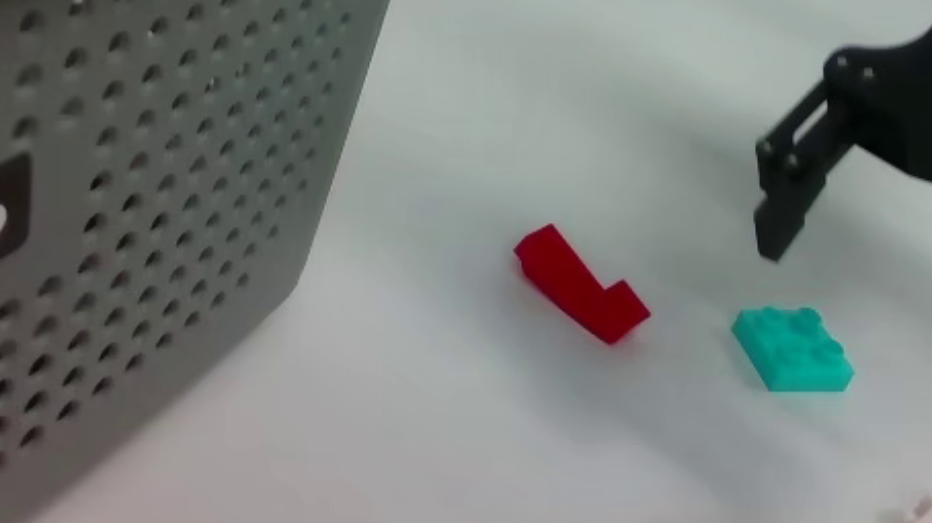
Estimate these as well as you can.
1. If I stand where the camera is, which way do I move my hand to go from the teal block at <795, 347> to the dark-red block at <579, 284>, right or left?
Left
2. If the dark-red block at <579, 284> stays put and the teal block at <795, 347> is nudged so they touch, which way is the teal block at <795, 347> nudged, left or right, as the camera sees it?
Left
